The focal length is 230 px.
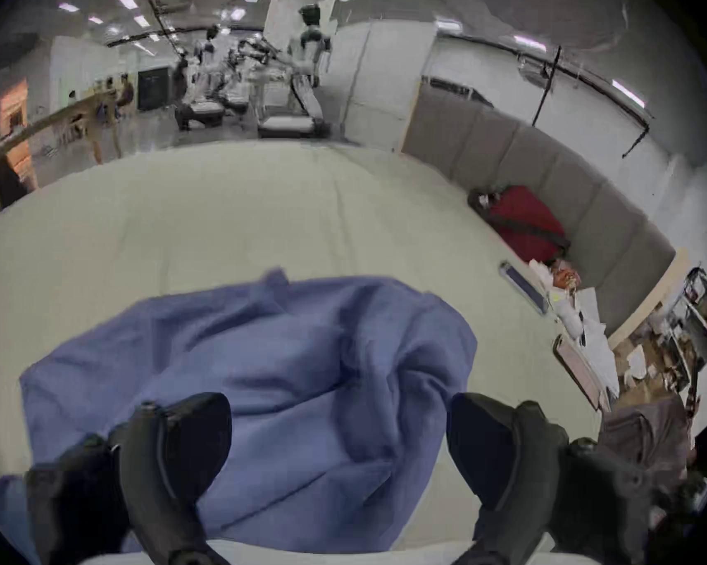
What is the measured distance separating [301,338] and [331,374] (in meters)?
0.04

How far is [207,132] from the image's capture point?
2253mm

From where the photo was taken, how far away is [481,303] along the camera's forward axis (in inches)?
13.17

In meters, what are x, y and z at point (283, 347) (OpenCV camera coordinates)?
(-0.055, 0.052, 0.177)

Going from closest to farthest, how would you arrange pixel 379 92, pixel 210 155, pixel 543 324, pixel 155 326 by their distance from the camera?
pixel 155 326 < pixel 543 324 < pixel 210 155 < pixel 379 92

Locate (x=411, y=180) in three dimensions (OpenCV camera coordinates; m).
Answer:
(0.182, -0.318, 0.677)

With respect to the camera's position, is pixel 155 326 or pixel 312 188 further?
pixel 312 188

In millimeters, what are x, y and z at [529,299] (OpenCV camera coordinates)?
(362, 33, 397)

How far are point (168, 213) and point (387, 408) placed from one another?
40.1 cm

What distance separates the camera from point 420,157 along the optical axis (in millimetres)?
906

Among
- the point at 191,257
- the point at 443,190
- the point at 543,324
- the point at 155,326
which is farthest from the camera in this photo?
the point at 443,190

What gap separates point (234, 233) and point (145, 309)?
0.16 metres

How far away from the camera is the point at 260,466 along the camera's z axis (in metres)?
0.12

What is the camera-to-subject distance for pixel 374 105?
227.9 cm

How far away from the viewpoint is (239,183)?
15.88 inches

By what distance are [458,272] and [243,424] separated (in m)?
0.37

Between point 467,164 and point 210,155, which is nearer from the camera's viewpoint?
point 210,155

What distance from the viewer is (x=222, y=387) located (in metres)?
0.14

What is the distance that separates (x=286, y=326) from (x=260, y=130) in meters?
2.32

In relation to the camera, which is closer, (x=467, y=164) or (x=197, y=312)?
(x=197, y=312)

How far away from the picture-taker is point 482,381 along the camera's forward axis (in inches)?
9.15

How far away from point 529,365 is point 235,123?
403.9 centimetres

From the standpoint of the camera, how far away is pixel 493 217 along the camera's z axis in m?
0.60
